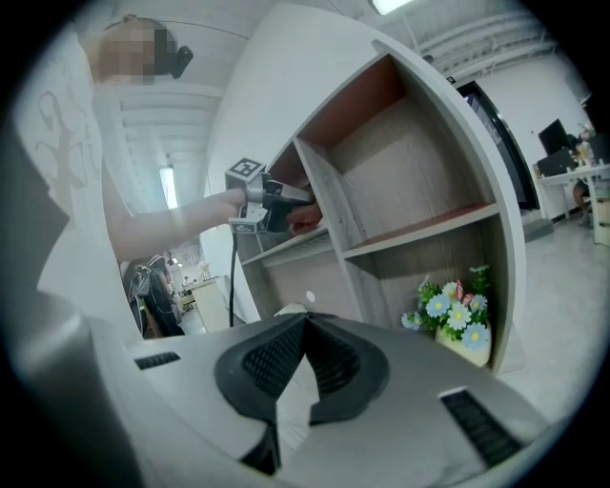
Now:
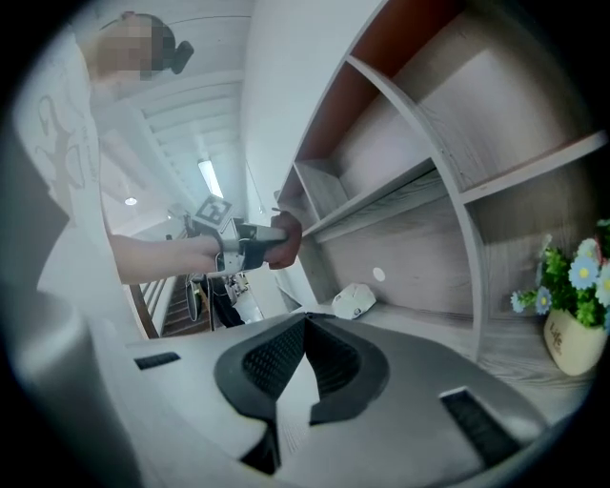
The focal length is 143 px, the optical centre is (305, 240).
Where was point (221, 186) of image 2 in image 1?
[177, 194]
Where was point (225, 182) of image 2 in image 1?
[182, 191]
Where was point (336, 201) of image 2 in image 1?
[279, 237]
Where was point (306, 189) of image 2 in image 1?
hidden
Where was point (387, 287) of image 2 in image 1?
[317, 307]
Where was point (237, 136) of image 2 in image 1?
[204, 149]
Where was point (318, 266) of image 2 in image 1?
[264, 288]
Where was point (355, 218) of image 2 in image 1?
[293, 251]
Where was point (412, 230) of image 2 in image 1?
[331, 264]
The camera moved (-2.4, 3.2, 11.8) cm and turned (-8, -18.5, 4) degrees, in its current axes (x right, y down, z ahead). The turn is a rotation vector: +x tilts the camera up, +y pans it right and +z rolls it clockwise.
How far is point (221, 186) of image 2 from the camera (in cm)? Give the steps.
In image 1: (177, 194)
Lens distortion: too large to triangulate
Depth by eye ≈ 264.6 cm
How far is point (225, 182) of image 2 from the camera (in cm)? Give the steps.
In image 1: (182, 191)
Lens distortion: too large to triangulate
Depth by eye ≈ 259.5 cm
